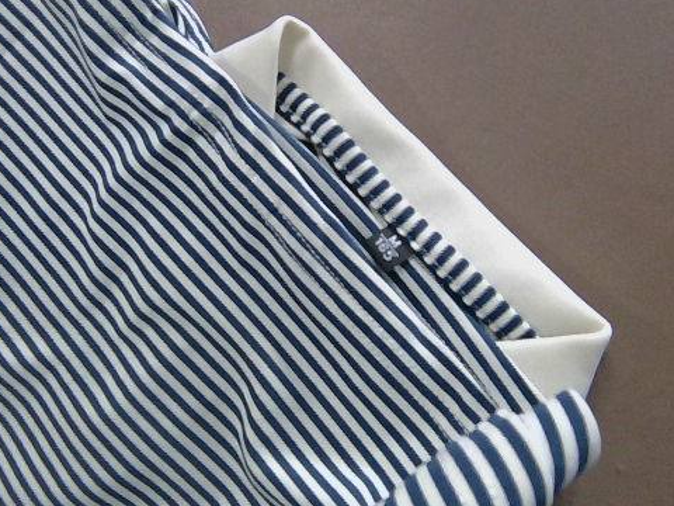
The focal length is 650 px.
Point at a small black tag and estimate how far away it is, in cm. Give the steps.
Location: (386, 246)
Edge pixels: (376, 232), (400, 263)
Span in pixels = sqrt((400 - 376)^2 + (263 - 232)^2) = 39 px
True span ≈ 1.4 cm
Distance from the camera = focal length * true span / span in pixels = 650 * 1.4 / 39 = 23.3 cm
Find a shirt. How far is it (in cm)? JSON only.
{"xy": [190, 359], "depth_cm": 24.8}
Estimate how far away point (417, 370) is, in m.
0.224
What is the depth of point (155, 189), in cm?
25.3
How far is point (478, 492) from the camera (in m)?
0.188
